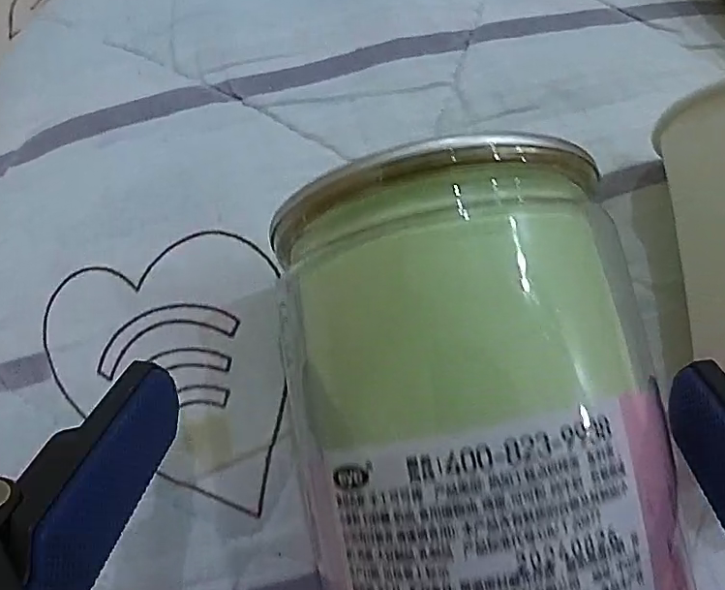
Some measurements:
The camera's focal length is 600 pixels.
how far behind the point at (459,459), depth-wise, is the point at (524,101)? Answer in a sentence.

How much farther the point at (524,101) is than the point at (459,459) from the camera: 3.3 inches.

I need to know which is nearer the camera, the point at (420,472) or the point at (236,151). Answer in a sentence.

Measured from the camera, the closer of the point at (420,472) and the point at (236,151) is the point at (420,472).

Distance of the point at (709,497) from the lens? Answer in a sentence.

The estimated depth of the point at (709,497) from the camera is 3.5 inches.

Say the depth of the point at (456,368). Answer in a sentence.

Seen from the camera, the point at (456,368) lies at a depth of 3.3 inches.

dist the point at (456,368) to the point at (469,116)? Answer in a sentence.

The distance separating the point at (456,368) and the point at (469,116) is roughly 3.9 inches.

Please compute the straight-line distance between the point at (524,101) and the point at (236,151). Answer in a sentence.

A straight line from the point at (524,101) to the point at (236,151) would be 3.3 inches long.

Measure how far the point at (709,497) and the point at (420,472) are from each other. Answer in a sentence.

The actual distance between the point at (709,497) and the point at (420,472) is close to 2.1 inches.

